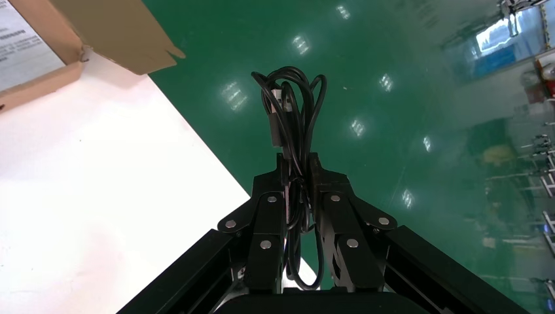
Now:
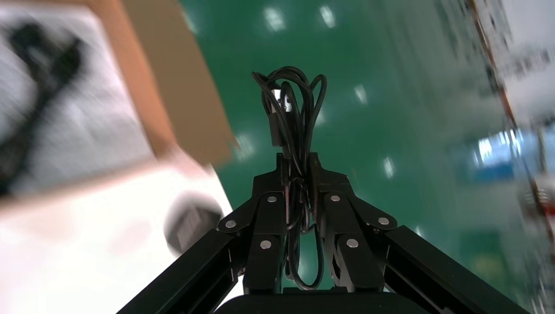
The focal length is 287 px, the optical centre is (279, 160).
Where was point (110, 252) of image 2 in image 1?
[44, 178]
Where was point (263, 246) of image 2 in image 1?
on the gripper
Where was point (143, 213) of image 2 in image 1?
[73, 134]
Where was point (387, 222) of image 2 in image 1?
on the gripper
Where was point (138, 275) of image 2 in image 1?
[87, 197]
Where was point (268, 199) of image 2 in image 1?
on the gripper
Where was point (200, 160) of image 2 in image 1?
[125, 65]
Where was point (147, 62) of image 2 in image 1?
out of view
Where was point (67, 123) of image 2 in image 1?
out of view
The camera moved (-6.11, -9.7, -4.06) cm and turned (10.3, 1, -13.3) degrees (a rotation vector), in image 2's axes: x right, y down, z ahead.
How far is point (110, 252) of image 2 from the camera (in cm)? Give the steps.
In image 1: (44, 178)
Lens distortion: small
Without the rotation = (44, 178) rotated by (-10.3, -1, 13.3) degrees = (29, 174)
Disparity in x = 29 - 110 = -81 px
Pixels from centre = 29 - 279 = -250 px
Depth = (focal length * move right - pixels from centre * move ahead) / disparity = (287 * (-6.11) - (-250) * (-4.06)) / (-81) = (-1753.57 - 1015) / (-81) = -2768.57 / (-81) = 34.2 cm
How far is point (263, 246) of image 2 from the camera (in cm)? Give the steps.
In image 1: it moves with the camera, so can't triangulate
Depth ~ 8.9 cm
